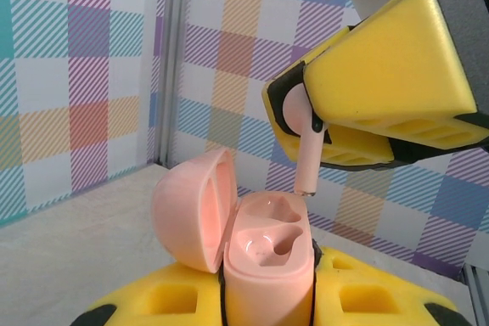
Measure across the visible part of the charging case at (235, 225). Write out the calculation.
Real size ≈ 4.4 cm
Opposite edges: (187, 161), (309, 323)
Size in the image = √((309 − 187)² + (323 − 161)²) = 203 px
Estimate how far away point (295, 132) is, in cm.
9.6
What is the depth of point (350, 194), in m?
0.720
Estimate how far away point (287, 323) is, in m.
0.066
